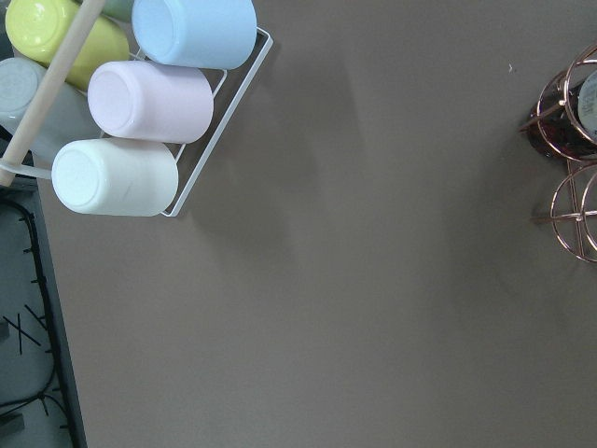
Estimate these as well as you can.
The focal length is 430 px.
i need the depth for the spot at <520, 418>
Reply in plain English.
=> That's 16.7 inches.
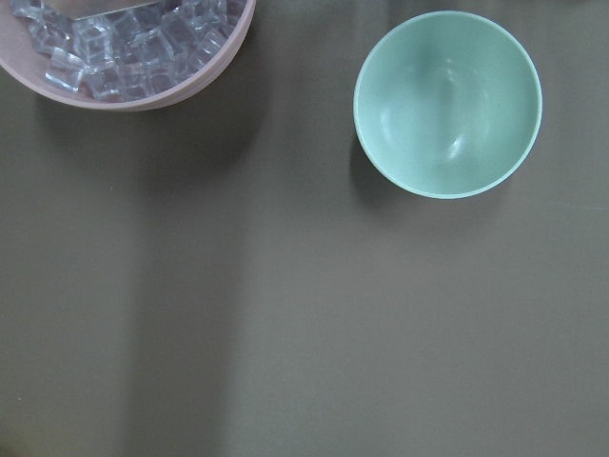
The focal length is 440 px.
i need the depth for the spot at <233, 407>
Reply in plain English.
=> That's 15.1 inches.
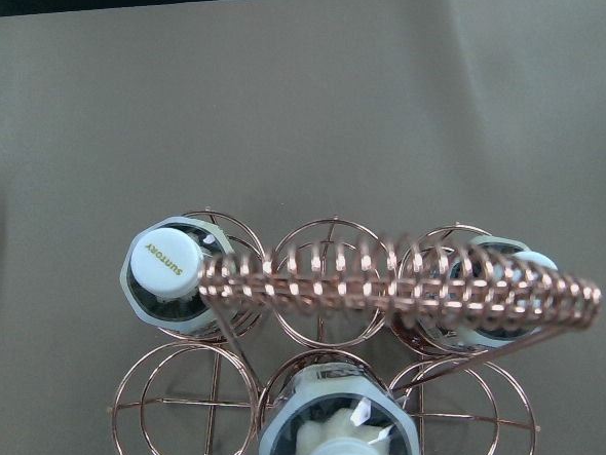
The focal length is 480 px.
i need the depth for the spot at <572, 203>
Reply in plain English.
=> That's 17.2 inches.
